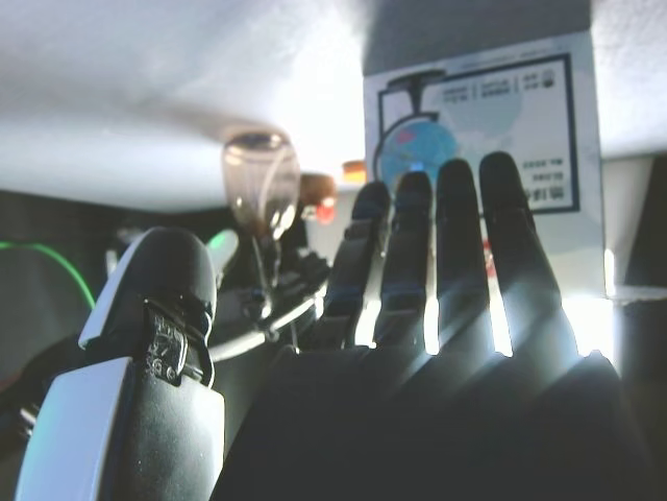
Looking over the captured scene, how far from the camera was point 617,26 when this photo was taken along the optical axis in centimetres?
19.3

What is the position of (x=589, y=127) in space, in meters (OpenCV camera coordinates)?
(0.139, -0.078, 0.197)

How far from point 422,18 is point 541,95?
8.5 cm

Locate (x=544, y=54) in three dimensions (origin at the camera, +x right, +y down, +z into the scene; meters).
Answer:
(0.118, -0.126, 0.206)

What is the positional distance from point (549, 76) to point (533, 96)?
0.57 inches

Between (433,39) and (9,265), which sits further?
(9,265)

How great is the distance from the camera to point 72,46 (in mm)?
219

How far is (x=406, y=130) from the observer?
0.235m

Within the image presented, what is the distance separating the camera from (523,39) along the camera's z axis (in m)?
0.206

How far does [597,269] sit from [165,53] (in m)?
0.307

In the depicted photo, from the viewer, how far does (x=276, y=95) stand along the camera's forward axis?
0.917 ft

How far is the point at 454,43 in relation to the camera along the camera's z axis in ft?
0.699

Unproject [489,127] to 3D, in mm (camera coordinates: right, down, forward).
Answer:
(87, -84, 215)

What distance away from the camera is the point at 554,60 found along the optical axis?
204mm

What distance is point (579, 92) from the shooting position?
19.9 cm

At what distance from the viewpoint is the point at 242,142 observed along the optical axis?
33.9 cm

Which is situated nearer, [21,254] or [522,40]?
[522,40]

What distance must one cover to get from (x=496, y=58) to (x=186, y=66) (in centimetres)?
21.4

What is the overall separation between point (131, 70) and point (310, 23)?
0.476 feet

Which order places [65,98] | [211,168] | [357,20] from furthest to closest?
[211,168], [65,98], [357,20]

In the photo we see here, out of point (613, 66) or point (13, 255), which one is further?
point (13, 255)

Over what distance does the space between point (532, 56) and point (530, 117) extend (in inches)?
1.52

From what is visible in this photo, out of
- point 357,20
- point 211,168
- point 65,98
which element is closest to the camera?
point 357,20
